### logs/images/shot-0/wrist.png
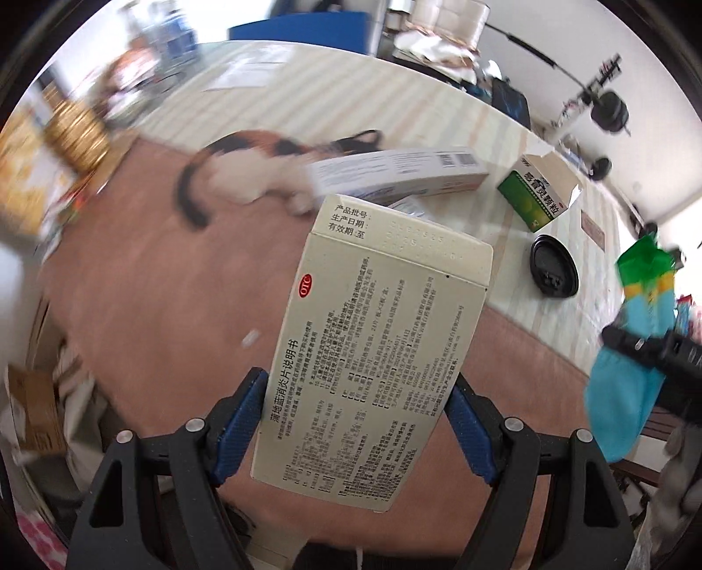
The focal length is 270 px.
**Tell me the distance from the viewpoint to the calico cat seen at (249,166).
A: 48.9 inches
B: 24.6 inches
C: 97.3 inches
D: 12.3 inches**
D

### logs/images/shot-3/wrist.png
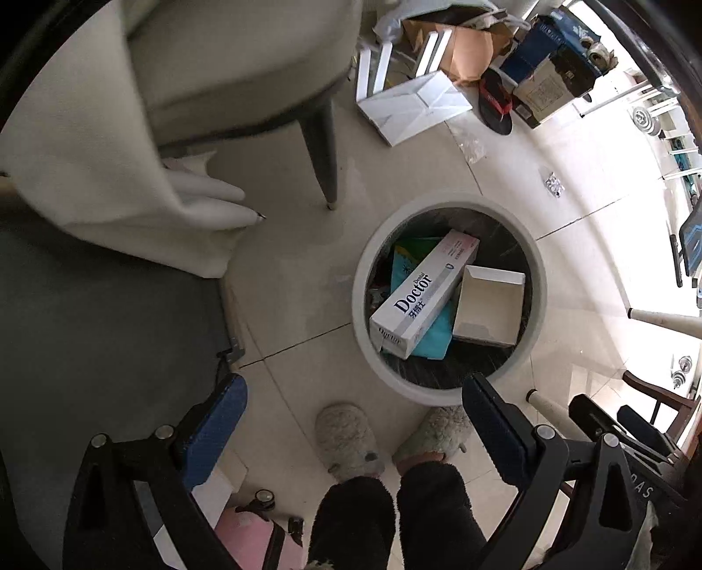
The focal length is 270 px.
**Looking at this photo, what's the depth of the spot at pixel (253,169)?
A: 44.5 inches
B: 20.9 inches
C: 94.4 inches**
B

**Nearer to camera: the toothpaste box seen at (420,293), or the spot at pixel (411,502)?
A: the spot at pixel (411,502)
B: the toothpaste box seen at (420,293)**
B

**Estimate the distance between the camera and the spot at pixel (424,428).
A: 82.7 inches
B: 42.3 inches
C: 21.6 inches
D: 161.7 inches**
C

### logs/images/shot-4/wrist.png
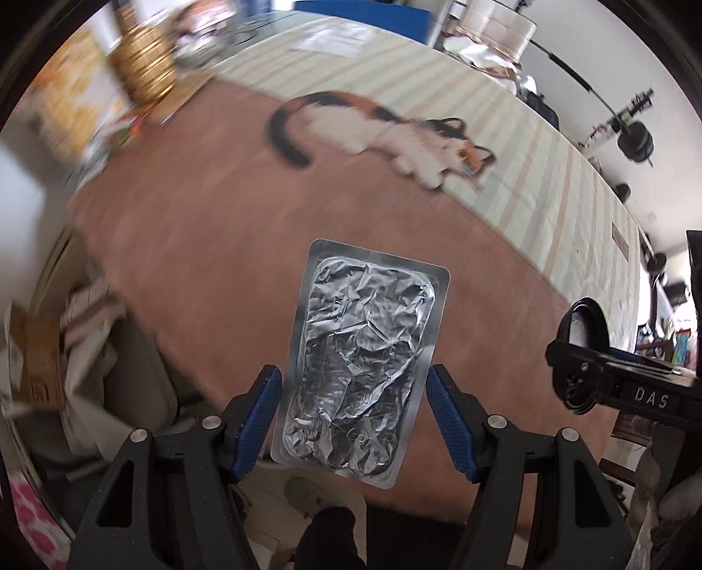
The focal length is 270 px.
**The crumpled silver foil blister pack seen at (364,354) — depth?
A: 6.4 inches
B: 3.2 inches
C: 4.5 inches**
C

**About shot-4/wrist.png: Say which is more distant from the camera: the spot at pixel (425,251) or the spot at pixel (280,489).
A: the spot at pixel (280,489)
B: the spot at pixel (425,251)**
A

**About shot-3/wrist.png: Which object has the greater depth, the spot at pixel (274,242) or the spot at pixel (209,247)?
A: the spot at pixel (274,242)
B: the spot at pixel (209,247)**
A

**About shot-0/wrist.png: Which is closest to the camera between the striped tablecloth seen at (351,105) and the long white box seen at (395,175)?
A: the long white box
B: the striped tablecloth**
A

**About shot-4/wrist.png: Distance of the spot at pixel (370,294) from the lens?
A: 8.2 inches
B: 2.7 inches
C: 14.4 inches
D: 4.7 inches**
D

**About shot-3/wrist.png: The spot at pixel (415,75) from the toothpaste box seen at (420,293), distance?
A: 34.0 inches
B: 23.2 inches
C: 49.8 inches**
B

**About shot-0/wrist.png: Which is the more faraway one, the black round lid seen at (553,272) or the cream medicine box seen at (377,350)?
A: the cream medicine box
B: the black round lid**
B

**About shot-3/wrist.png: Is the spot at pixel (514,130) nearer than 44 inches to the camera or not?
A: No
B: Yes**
B

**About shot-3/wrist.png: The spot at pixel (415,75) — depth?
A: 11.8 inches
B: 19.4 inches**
B

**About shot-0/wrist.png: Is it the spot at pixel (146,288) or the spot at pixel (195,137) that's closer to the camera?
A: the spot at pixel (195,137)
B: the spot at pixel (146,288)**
B

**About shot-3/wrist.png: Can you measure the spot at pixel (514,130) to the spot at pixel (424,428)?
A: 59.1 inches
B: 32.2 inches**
B

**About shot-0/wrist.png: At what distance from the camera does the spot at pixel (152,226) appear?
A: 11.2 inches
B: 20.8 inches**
A

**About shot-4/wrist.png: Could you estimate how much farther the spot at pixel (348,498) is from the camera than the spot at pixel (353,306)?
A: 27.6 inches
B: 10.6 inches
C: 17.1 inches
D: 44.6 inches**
A

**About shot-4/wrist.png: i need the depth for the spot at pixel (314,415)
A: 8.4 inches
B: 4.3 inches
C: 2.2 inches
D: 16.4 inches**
B

